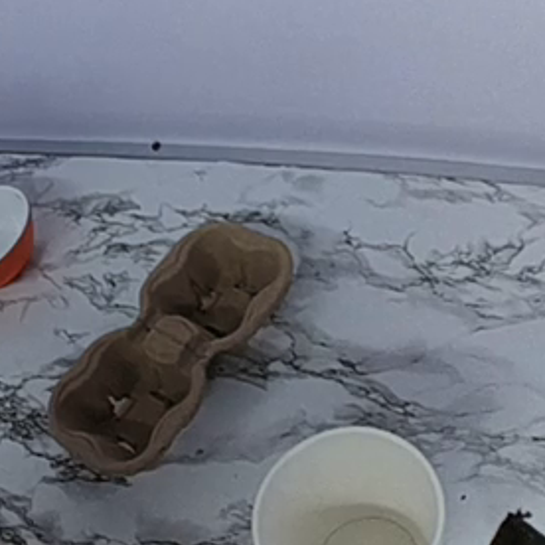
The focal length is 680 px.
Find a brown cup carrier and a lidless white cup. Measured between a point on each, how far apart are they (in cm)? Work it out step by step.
Brown cup carrier: pixel (127, 399), depth ≈ 50.2 cm
Lidless white cup: pixel (350, 504), depth ≈ 35.8 cm
Difference in the image plane ≈ 14.0 cm
Depth difference = 50.2 - 35.8 = 14.4 cm
Straight-line distance = √(difference in the image plane² + depth difference²) = √(14.0² + 14.4²) = 20.1 cm
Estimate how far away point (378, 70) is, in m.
0.548
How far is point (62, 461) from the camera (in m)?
0.494
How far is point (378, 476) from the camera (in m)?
0.329
